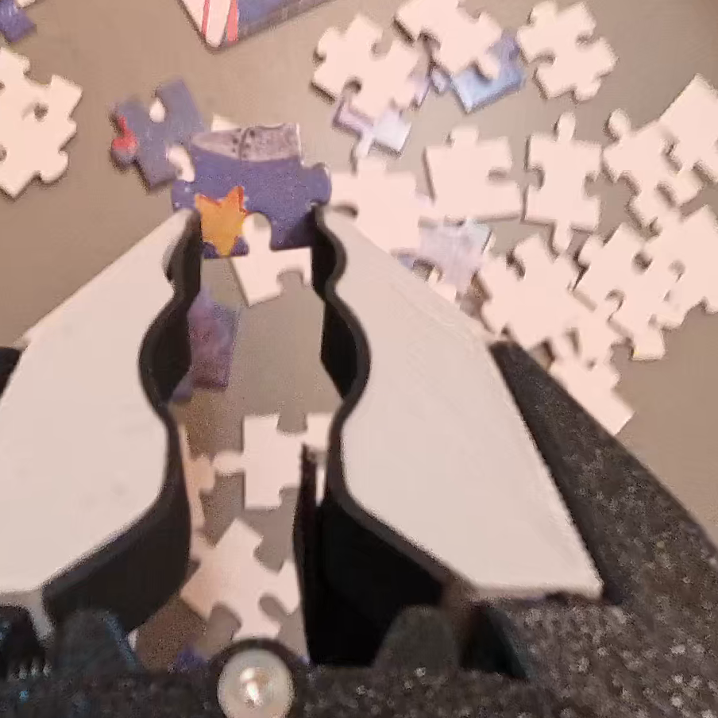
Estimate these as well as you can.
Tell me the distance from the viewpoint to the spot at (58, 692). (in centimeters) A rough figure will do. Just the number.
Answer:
5
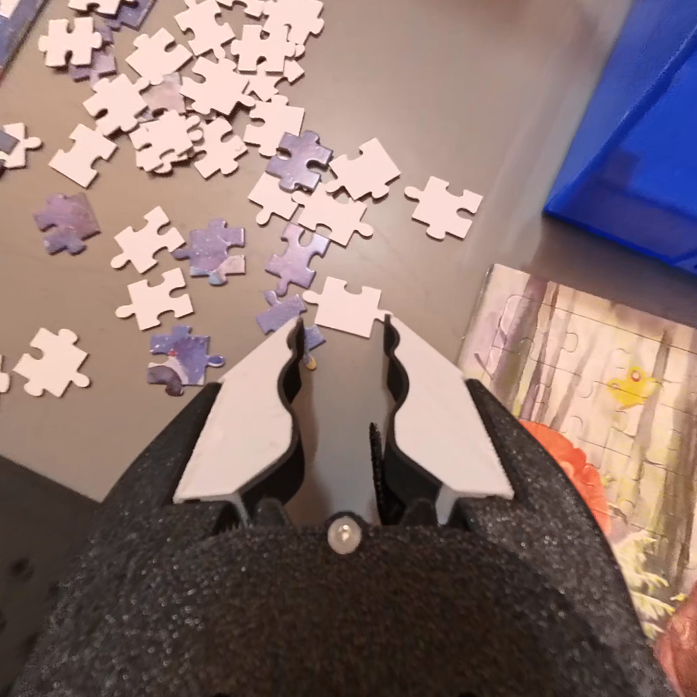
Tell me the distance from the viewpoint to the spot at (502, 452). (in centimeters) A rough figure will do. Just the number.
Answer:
7
